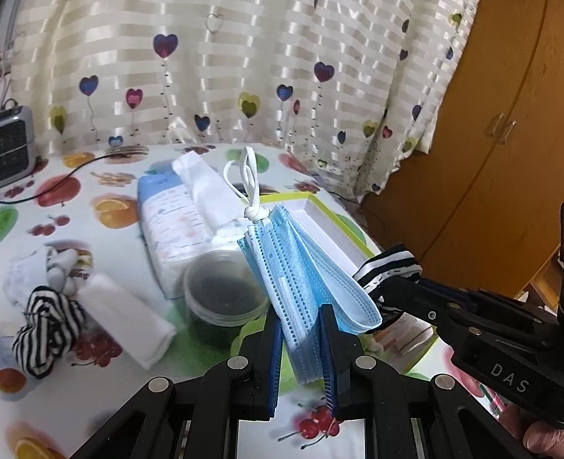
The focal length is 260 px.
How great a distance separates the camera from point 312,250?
124 millimetres

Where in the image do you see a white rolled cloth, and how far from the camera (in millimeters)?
(126, 321), 178 millimeters

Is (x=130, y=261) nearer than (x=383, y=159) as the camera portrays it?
Yes

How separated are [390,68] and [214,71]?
0.59 m

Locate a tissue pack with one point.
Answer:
[185, 216]

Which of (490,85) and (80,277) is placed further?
(490,85)

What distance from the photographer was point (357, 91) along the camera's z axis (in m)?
0.75

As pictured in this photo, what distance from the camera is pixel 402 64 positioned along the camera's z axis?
28.28 inches

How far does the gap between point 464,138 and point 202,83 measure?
87.8 cm

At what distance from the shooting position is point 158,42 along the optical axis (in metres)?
0.44

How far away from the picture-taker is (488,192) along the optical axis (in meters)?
0.69

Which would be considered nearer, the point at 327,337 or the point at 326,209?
the point at 327,337

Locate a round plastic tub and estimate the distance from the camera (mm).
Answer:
(223, 296), 187 mm

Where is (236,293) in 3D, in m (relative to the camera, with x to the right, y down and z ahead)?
(-0.035, 0.048, 0.193)

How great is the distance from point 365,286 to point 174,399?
116 millimetres

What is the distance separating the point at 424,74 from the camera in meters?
0.70

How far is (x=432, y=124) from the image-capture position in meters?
0.83

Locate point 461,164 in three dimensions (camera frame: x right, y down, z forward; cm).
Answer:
(65.1, -25.1, 76.9)

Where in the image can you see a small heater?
[6,148]

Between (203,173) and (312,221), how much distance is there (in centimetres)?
19.5

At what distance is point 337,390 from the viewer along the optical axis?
65 mm
